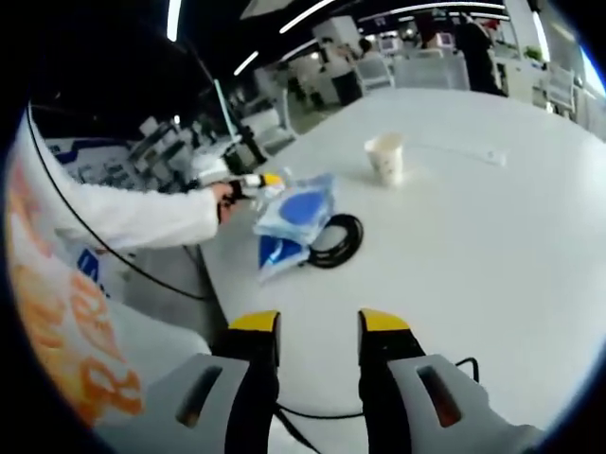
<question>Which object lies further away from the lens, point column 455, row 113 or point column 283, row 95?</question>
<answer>point column 283, row 95</answer>
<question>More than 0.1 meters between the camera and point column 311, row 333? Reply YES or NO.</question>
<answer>YES</answer>
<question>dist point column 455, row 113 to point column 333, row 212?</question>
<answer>0.560 meters</answer>
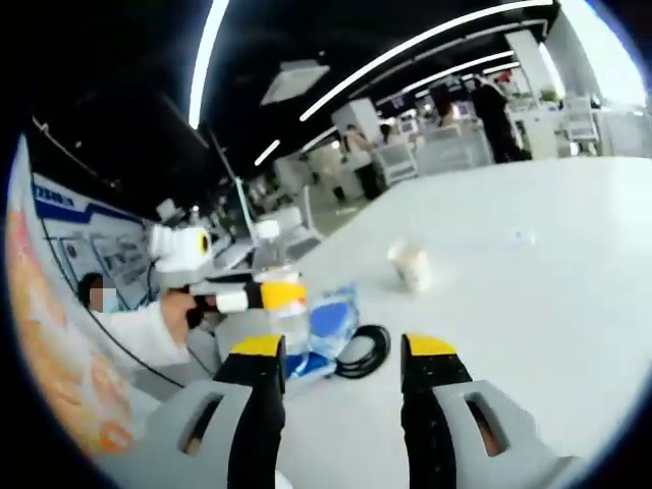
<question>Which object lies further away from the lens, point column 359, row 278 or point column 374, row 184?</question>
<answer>point column 374, row 184</answer>
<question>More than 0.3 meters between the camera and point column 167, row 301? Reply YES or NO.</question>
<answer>NO</answer>
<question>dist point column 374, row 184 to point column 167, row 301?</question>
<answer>3.774 meters</answer>
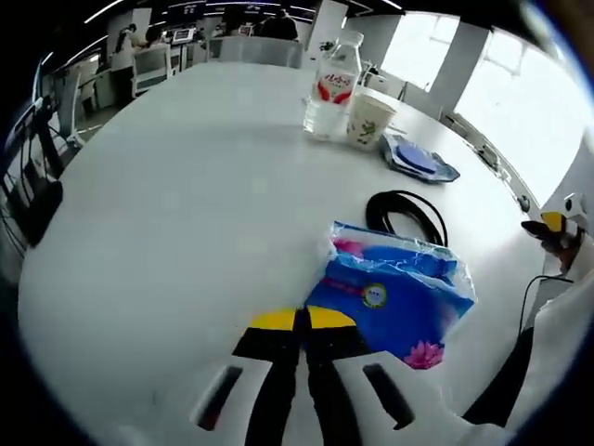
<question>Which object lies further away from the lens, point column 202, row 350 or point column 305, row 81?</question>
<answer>point column 305, row 81</answer>
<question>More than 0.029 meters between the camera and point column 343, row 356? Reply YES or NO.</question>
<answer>YES</answer>
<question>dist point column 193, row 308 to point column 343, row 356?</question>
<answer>0.103 meters</answer>
